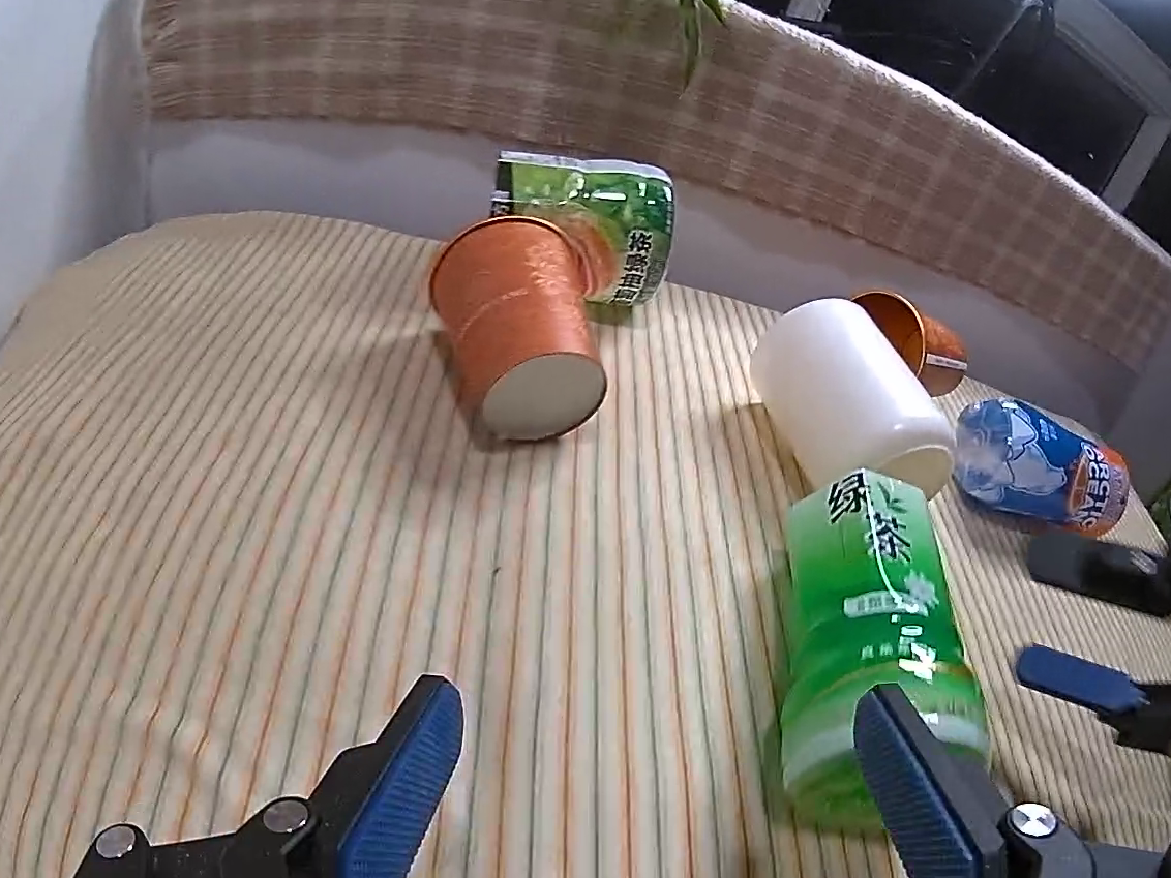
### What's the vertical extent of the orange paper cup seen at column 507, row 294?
roughly 6.5 cm

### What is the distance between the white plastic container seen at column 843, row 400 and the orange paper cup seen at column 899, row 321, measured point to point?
roughly 12.7 cm

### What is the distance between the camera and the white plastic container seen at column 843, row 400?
roughly 26.7 cm

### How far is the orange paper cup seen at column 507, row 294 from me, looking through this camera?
roughly 23.8 cm

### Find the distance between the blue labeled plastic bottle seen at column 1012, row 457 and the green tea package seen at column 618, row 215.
roughly 24.8 cm

